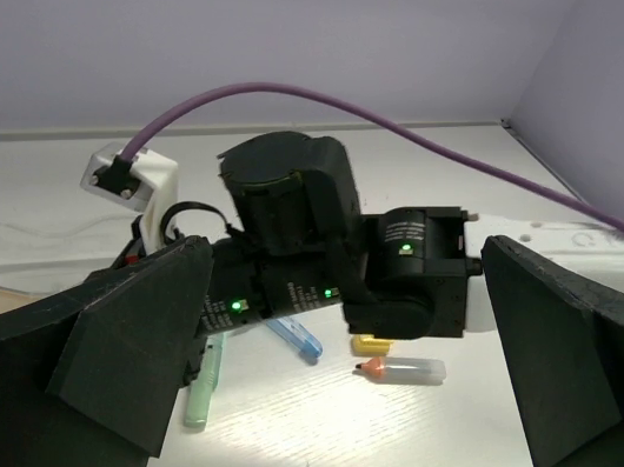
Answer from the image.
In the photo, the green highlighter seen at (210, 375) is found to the left of the gripper.
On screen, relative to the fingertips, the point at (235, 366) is lower.
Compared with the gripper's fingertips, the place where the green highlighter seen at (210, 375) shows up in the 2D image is lower.
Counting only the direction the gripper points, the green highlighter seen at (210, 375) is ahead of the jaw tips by 6.1 centimeters.
